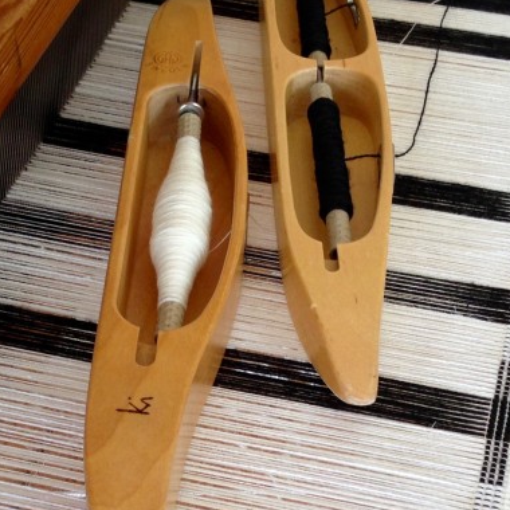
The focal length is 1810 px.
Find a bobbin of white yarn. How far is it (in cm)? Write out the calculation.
Position in the image: (180, 223)
Edges: (169, 328), (193, 105)
Span in pixels = sqrt((193 - 169)^2 + (328 - 105)^2) = 224 px
Real span ≈ 10.6 cm
Depth = focal length * real span / span in pixels = 1810 * 10.6 / 224 = 85.7 cm
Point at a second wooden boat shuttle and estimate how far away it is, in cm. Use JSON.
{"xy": [164, 290], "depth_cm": 84.4}
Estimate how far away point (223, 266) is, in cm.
86.1
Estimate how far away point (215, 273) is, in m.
0.878
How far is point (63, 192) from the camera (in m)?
0.970
